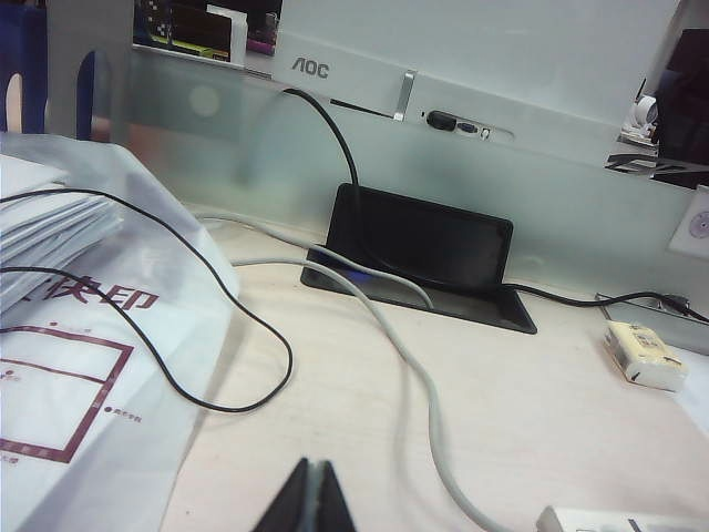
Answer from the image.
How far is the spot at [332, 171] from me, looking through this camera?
around 24.6 inches
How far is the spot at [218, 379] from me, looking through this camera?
around 14.5 inches
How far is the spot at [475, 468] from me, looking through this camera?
around 13.7 inches
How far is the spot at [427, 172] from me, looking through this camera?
around 24.6 inches
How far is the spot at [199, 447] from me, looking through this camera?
around 12.2 inches
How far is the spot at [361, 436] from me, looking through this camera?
around 13.7 inches
